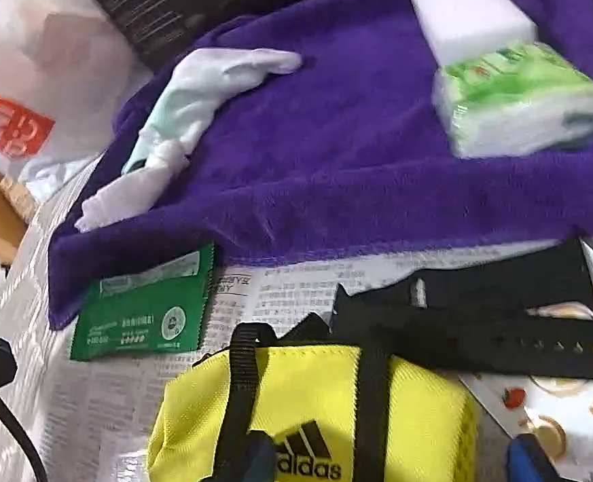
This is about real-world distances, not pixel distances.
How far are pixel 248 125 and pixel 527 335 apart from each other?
8.52 inches

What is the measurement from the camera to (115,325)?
0.747 feet

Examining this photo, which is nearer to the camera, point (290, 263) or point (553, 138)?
point (553, 138)

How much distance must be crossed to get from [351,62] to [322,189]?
5.93 inches

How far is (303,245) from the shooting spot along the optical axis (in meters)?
0.17

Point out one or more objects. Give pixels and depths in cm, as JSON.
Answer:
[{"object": "fruit-print packet", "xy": [585, 405], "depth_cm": 9.3}, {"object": "white sponge block", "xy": [469, 15], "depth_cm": 18.4}]

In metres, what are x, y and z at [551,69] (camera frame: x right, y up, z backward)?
(0.078, 0.062, -0.112)

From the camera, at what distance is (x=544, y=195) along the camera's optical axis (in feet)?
0.38

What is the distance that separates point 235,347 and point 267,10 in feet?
0.99

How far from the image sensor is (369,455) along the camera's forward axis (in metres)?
0.10

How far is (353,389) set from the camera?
11.1cm

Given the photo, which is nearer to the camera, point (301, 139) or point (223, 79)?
point (301, 139)

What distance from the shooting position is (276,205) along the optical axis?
16.1 cm

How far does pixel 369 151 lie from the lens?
0.19 m

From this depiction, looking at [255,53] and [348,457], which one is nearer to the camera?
[348,457]

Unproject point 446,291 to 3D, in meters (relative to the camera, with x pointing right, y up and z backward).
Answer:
(0.051, -0.017, -0.137)

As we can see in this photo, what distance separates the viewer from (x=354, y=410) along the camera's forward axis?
10.8 cm

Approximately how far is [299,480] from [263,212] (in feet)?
0.33
